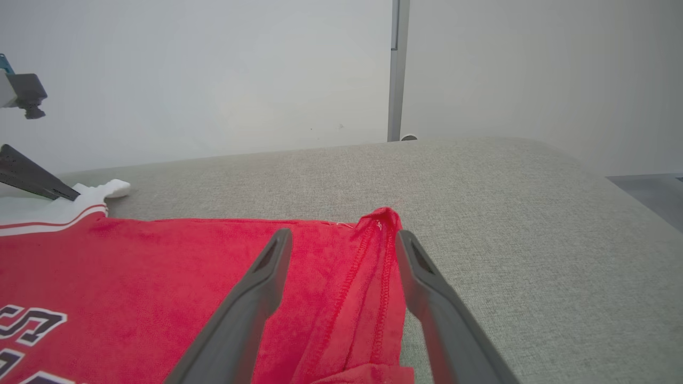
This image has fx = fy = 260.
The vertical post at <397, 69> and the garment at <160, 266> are 55.9 cm apart.
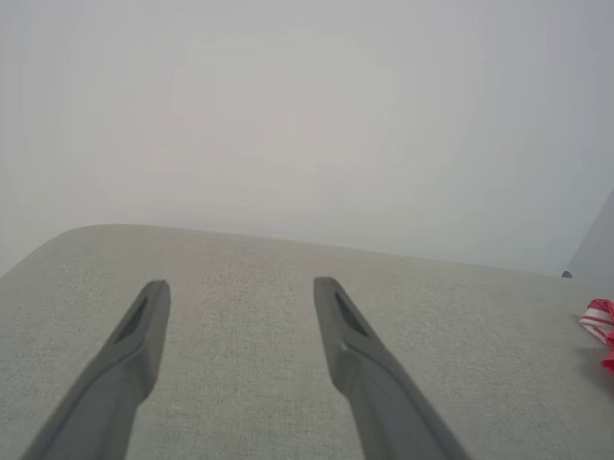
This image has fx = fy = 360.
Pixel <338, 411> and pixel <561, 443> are 15.5 cm apart.
